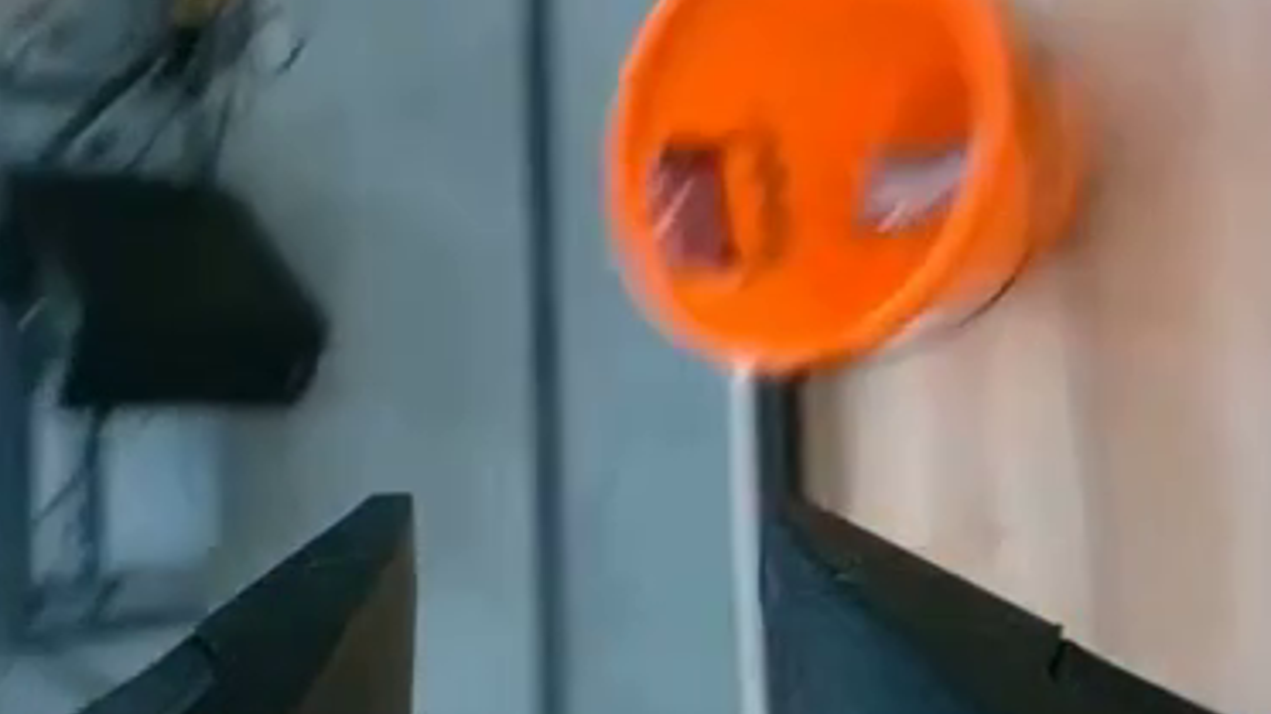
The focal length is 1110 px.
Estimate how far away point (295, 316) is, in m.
2.43
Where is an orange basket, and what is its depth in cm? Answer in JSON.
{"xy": [825, 134], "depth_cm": 49.4}
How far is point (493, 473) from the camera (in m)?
2.03
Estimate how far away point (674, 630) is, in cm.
168.6
